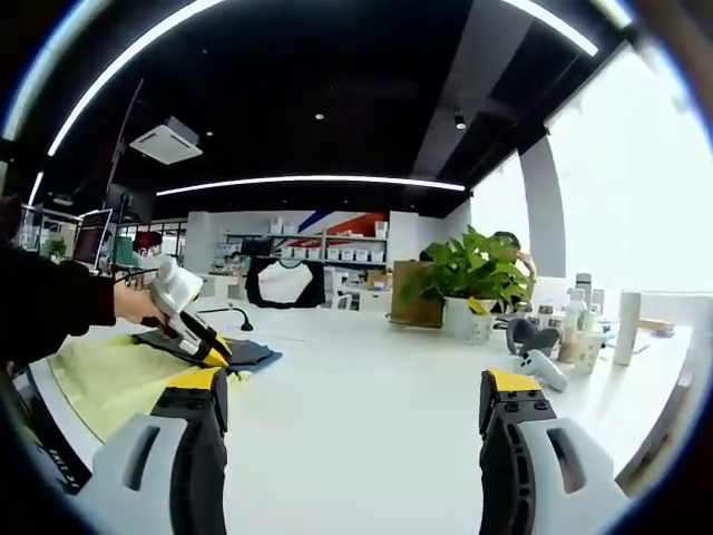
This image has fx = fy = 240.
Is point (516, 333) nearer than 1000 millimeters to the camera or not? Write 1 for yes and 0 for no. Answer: 1
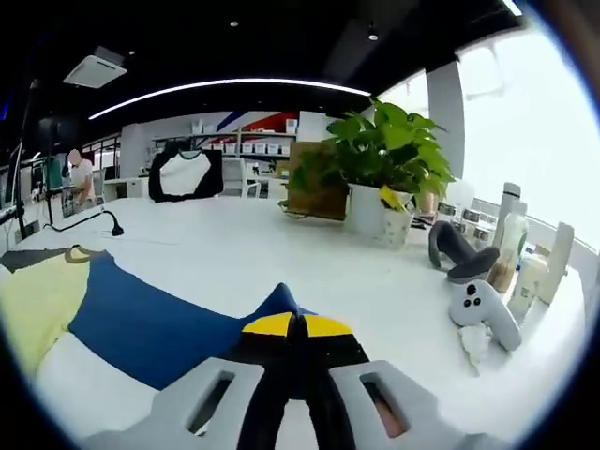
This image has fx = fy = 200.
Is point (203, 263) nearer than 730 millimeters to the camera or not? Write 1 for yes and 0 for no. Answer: 1
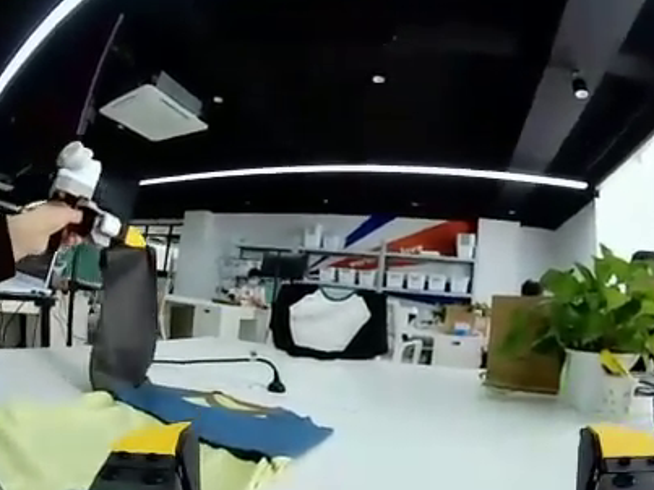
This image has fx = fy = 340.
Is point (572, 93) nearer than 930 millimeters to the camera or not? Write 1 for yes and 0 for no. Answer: 0
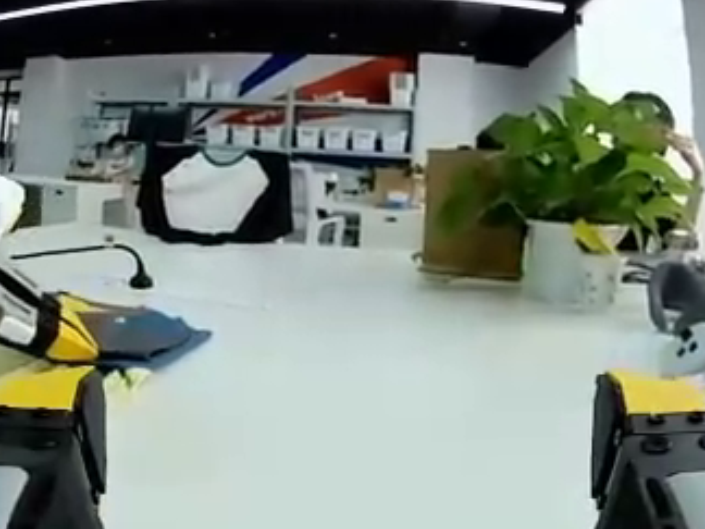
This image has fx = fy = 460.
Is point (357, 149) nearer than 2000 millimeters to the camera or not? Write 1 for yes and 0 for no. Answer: 0
